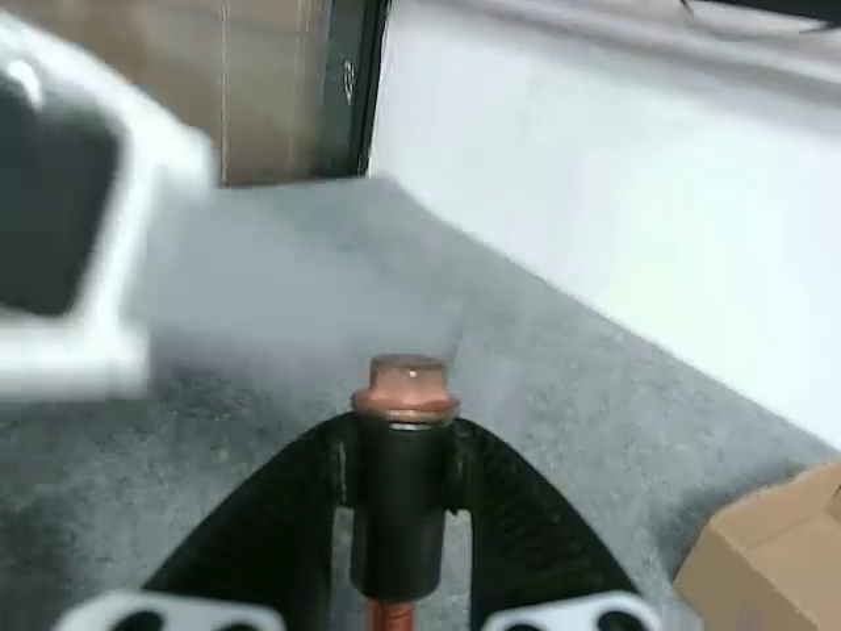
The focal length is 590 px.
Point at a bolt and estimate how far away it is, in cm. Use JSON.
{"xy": [405, 385], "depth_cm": 11.8}
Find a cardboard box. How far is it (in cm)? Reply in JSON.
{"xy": [775, 558], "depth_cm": 33.5}
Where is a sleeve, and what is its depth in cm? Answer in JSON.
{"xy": [394, 519], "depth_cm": 11.6}
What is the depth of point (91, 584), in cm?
25.7
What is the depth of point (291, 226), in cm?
62.7
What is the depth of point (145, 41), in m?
0.625
